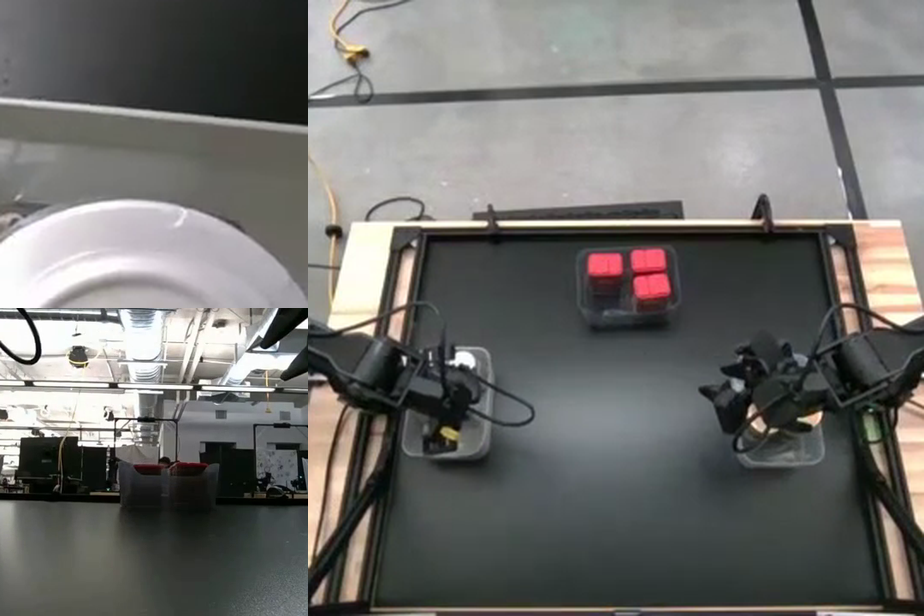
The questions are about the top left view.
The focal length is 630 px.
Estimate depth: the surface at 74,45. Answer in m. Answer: Approximately 0.181 m.
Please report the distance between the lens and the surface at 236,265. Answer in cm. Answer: Around 7.2 cm.
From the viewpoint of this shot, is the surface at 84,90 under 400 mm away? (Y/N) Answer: Y.
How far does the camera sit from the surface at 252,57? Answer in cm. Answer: Estimated at 18.6 cm.
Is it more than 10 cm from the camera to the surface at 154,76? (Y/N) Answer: Y.
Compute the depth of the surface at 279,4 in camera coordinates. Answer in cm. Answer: It's roughly 18.7 cm from the lens.
